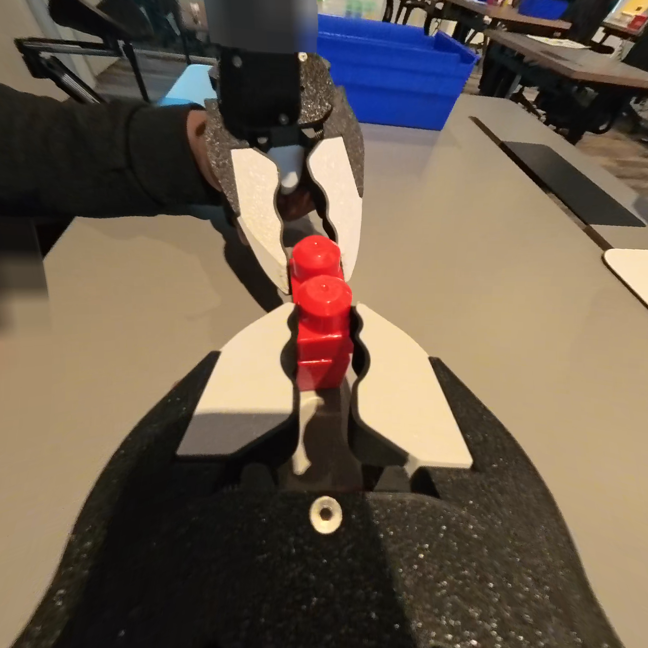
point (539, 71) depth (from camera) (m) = 1.89
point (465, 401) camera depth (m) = 0.08
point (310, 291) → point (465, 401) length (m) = 0.08
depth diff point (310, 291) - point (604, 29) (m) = -3.27
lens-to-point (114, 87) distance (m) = 2.50
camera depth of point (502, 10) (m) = 2.29
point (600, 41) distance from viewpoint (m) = 3.60
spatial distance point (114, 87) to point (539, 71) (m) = 3.51
